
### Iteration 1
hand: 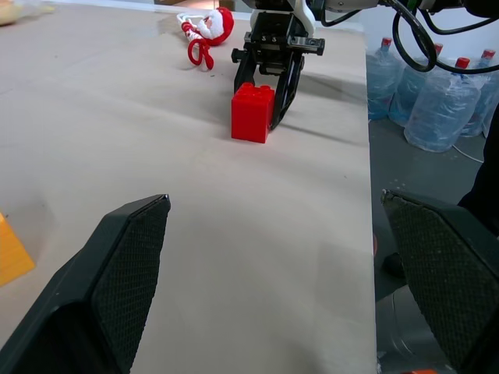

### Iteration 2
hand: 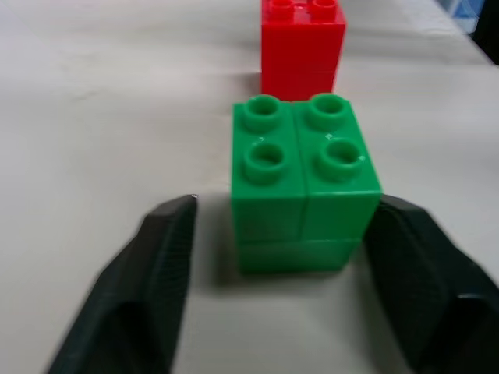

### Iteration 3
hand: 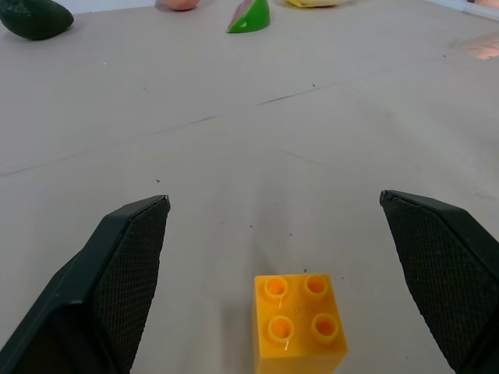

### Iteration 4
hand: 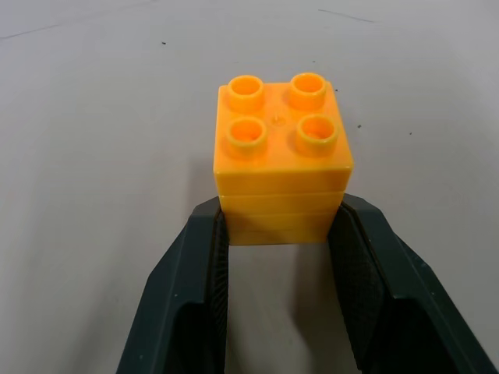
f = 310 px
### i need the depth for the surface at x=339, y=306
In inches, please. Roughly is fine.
3 in

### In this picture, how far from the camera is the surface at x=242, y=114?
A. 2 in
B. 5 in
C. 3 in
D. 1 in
C

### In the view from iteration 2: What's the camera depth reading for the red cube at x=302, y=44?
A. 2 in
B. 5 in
B

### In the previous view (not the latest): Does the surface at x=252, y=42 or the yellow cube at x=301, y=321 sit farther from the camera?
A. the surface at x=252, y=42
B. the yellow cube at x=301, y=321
A

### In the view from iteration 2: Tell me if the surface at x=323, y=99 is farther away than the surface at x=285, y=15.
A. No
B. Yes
A

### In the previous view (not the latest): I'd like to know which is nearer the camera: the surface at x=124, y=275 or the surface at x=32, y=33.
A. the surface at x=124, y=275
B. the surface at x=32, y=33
A

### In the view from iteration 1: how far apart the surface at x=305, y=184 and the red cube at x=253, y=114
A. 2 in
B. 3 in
B

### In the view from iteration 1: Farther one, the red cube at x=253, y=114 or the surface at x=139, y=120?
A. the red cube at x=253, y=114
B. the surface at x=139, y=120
B

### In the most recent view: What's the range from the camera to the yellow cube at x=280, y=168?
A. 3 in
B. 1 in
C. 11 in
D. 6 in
A

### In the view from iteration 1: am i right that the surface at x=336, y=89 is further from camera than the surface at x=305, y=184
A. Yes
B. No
A

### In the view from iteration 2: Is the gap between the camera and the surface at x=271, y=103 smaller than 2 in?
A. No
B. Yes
A

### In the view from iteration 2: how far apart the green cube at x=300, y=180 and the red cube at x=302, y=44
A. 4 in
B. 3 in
B

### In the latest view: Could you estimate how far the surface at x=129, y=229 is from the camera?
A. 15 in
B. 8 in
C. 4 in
C

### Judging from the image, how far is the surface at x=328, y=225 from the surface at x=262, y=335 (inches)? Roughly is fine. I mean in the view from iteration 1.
3 in

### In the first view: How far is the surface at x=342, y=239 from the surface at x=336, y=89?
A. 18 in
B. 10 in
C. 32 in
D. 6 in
B

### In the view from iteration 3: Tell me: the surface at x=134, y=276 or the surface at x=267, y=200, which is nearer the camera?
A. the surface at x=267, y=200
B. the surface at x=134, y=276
B

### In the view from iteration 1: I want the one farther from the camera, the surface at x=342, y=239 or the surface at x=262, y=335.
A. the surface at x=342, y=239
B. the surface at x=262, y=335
A

